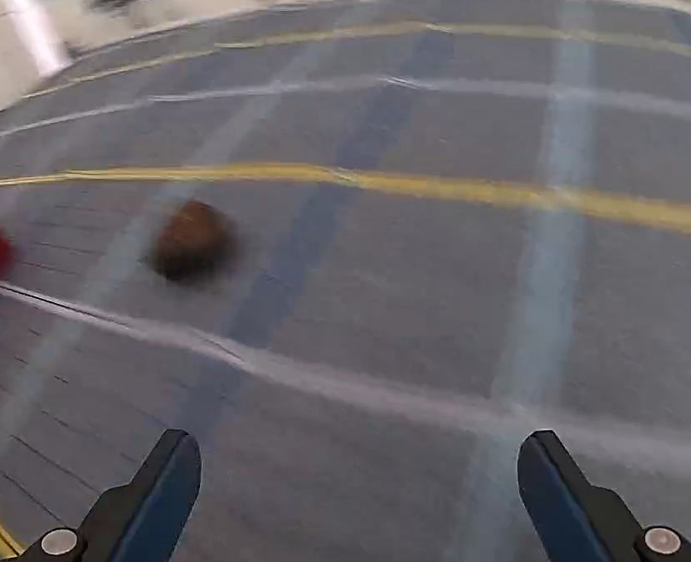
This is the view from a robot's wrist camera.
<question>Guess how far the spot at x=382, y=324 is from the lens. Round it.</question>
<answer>Roughly 18 cm.</answer>
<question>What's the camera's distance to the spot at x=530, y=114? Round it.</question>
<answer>Roughly 26 cm.</answer>
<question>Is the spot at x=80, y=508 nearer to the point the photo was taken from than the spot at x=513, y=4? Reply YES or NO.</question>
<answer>YES.</answer>
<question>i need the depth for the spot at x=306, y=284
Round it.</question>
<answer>Roughly 20 cm.</answer>
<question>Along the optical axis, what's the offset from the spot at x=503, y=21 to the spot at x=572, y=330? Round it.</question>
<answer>Roughly -21 cm.</answer>
